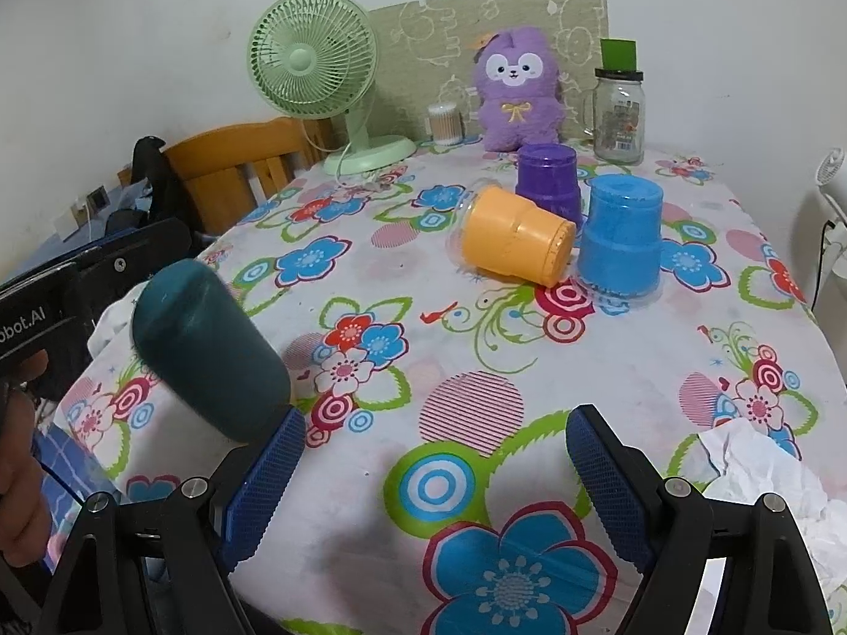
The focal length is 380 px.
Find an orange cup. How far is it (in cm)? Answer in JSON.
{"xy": [504, 235], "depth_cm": 26.2}
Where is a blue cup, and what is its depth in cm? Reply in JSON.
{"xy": [620, 235], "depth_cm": 22.8}
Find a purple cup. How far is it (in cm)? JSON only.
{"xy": [545, 166], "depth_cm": 29.4}
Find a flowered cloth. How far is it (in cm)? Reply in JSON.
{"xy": [436, 542], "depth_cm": 15.2}
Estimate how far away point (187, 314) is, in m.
0.146
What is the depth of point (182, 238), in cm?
13.1
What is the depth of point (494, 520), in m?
0.157
